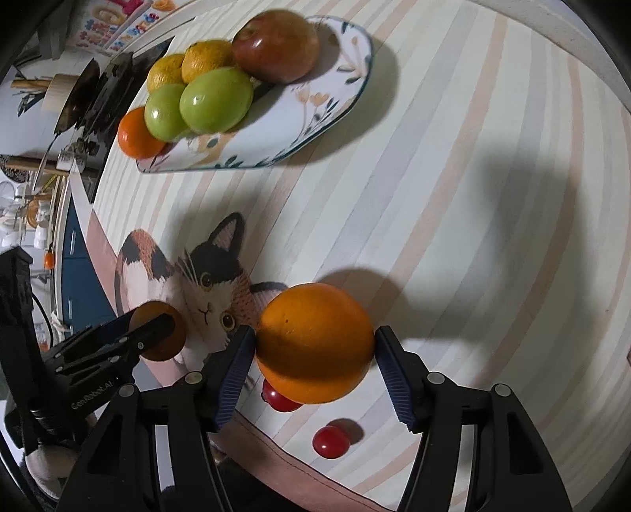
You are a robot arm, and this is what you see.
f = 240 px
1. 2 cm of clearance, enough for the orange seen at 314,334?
nope
